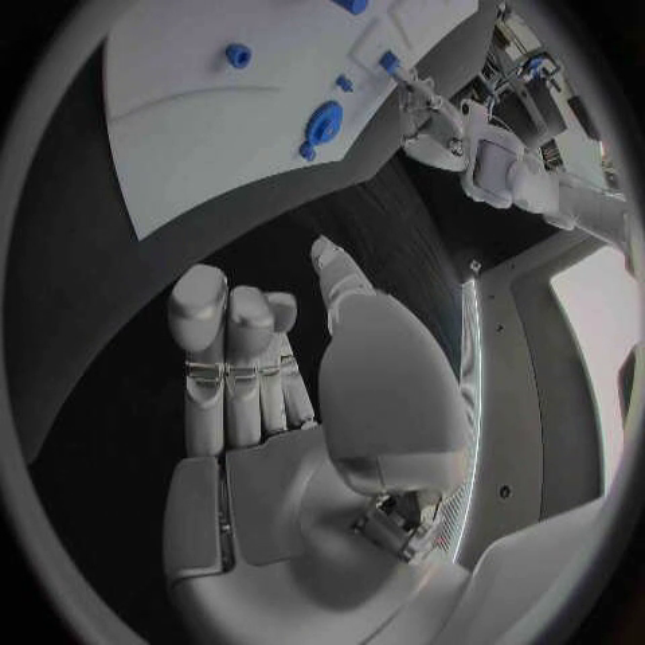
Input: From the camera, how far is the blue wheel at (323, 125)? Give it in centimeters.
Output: The camera is 18.3 cm from the blue wheel at (323, 125).
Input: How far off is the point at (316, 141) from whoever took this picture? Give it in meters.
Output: The depth is 0.203 m.
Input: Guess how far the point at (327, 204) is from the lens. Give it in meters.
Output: Depth: 0.972 m.
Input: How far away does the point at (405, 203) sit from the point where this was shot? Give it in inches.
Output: Approximately 63.5 in.
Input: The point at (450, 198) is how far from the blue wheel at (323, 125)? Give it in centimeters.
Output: It comes to 285.4 cm.
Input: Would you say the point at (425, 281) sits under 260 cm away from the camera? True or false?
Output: true
